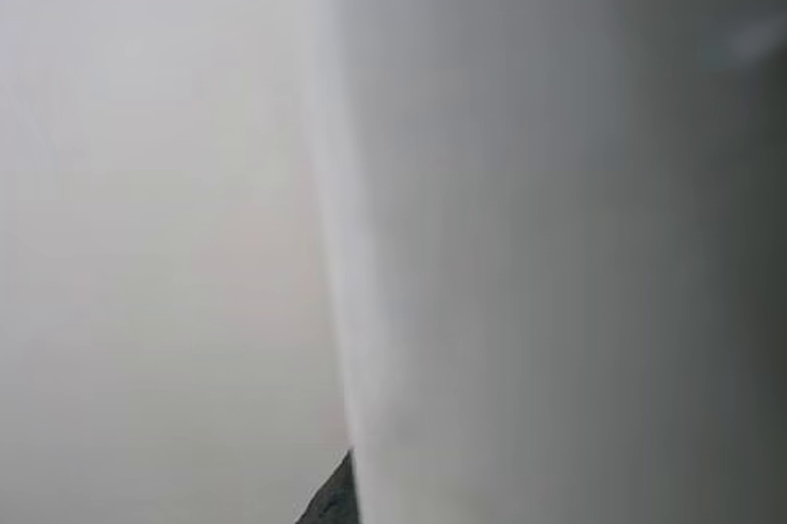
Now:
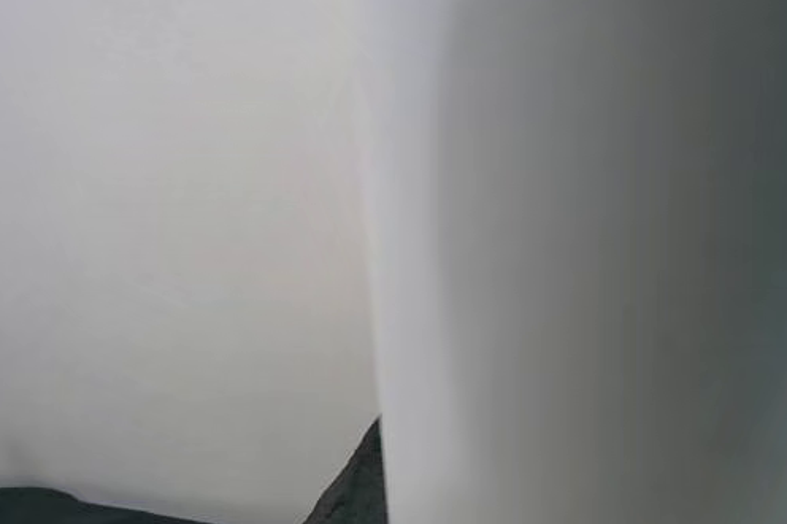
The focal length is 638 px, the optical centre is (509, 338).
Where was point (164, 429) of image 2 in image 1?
[78, 479]
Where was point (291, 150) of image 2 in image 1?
[164, 168]
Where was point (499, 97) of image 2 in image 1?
out of view
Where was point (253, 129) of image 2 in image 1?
[121, 152]
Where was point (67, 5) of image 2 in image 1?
out of view
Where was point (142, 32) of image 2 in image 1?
out of view
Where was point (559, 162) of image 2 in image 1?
out of view
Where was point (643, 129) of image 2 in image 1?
out of view
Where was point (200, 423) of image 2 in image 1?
[116, 466]
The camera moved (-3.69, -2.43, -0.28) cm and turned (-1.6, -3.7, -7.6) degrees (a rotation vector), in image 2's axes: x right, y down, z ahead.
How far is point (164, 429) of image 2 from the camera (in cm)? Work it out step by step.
In image 1: (78, 479)
Lens distortion: too large to triangulate
Estimated depth ≈ 57.6 cm
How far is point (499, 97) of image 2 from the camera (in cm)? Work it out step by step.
In image 1: out of view, so can't triangulate
Estimated depth ≈ 4.7 cm
